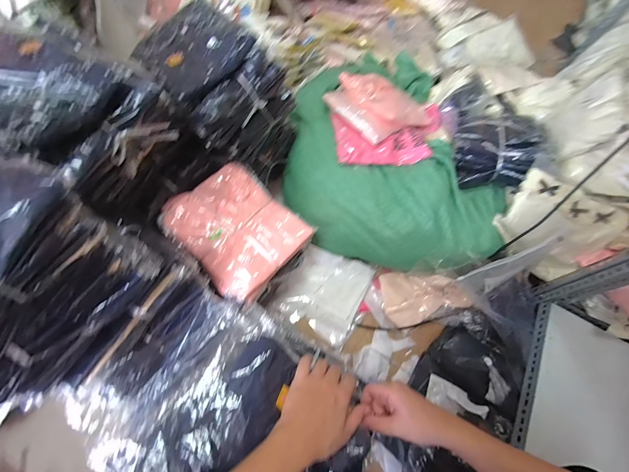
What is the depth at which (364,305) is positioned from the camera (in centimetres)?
77.0

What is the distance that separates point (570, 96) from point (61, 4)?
4.976 ft

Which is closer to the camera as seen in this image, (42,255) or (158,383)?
(42,255)

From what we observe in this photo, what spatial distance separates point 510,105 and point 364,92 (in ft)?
1.651

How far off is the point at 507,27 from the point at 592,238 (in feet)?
3.205

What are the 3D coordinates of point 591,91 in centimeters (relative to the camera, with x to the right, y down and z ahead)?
(73.3, -38.1, 73.6)

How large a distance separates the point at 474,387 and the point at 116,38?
4.341 feet

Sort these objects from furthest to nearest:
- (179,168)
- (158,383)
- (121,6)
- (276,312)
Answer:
(121,6), (276,312), (179,168), (158,383)

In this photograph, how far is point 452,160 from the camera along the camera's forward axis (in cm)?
75.7

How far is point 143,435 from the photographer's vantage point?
13.03 inches

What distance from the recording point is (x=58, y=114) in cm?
40.5

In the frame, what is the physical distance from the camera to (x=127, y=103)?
47.0 centimetres

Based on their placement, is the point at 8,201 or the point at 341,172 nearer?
the point at 8,201

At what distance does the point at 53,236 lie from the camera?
285mm

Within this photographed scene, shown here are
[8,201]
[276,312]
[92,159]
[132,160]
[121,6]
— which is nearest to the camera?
[8,201]

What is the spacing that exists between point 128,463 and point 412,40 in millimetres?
1504

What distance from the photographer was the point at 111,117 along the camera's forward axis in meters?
0.463

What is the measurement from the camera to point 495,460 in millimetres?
344

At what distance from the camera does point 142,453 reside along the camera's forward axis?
318mm

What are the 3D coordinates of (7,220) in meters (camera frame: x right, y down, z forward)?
(-0.287, -0.014, 0.259)

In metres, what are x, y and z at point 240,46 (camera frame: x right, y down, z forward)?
(-0.143, -0.368, 0.539)

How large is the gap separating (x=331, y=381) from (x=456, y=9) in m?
1.609

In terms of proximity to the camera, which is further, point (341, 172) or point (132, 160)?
point (341, 172)
